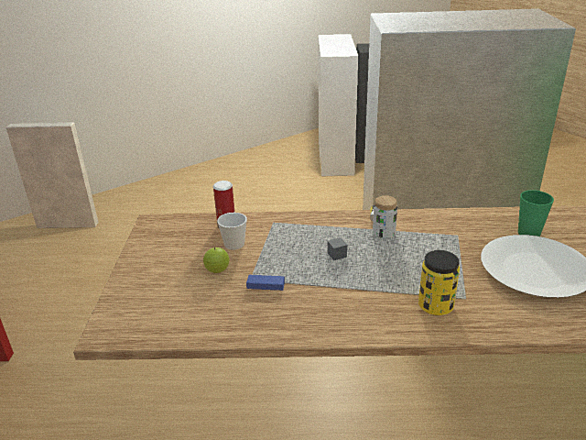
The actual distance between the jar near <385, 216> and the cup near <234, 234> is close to 0.4 m.
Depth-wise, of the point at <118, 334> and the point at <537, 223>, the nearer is the point at <118, 334>.
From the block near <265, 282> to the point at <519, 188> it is 1.7 m.
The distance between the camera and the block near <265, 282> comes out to 1.3 m.
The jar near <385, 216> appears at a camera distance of 1.5 m.
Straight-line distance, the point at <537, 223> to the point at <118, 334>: 1.1 m.
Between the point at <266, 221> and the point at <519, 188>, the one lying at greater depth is the point at <519, 188>.
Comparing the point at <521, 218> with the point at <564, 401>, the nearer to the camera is the point at <521, 218>.
